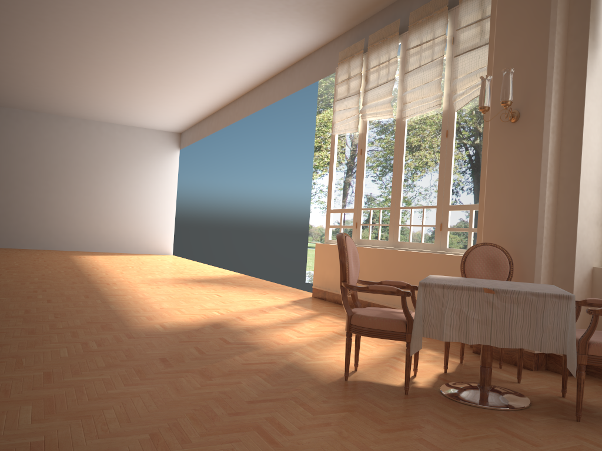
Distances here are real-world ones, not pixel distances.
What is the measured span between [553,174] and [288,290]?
5098mm

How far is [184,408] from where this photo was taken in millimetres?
2571

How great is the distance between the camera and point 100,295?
21.0 feet

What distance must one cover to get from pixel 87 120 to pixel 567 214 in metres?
15.0

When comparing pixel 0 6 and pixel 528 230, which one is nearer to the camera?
pixel 528 230

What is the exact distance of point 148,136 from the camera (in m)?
16.6

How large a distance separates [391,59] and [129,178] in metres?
11.8

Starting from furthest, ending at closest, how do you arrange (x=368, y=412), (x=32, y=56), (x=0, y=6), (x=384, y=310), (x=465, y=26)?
1. (x=32, y=56)
2. (x=0, y=6)
3. (x=465, y=26)
4. (x=384, y=310)
5. (x=368, y=412)

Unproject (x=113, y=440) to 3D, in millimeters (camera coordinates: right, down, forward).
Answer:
(-766, 855, 2133)

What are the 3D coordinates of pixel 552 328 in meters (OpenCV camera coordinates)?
(1.29, 0.50, 2.67)

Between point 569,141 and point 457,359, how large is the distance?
6.10 ft

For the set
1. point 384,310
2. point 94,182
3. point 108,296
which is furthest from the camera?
point 94,182

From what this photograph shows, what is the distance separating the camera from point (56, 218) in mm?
15460

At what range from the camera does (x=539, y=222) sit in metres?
3.90

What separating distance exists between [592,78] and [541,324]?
215cm

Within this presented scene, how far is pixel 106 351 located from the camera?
3.62 metres

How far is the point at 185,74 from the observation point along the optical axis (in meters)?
10.6

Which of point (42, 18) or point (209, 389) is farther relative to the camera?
point (42, 18)

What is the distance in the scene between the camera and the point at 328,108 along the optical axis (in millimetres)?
13969

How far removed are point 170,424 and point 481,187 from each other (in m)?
3.40

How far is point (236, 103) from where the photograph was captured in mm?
12187

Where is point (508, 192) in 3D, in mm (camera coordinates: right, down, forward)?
(1658, -311, 4159)

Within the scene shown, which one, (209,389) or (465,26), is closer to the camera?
(209,389)
